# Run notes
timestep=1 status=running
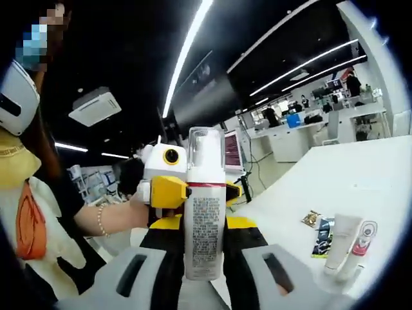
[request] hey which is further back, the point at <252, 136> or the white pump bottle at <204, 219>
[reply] The point at <252, 136>
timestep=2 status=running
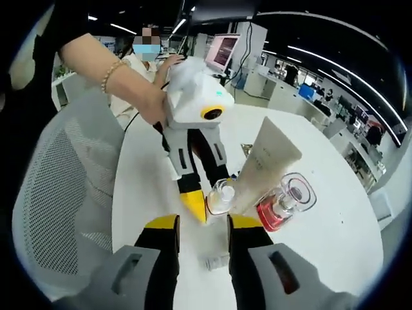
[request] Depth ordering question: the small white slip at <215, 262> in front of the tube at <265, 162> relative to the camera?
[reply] No
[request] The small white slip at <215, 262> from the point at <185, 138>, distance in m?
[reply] 0.19 meters
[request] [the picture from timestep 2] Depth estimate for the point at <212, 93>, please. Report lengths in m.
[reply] 0.14 meters
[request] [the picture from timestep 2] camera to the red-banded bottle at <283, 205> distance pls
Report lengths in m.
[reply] 0.10 meters
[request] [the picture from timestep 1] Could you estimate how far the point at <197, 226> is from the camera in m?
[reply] 0.09 meters
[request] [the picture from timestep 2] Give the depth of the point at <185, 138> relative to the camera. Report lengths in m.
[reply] 0.18 meters
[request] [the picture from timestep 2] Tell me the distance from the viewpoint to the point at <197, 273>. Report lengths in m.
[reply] 0.16 meters
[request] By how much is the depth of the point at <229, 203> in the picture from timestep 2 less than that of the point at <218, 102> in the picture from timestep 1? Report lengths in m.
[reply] 0.48 meters
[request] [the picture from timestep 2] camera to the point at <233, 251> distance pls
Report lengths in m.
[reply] 0.07 meters
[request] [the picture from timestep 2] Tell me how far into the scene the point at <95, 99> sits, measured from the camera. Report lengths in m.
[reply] 0.25 meters
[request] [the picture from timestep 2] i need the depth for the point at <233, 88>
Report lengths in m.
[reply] 3.61 meters
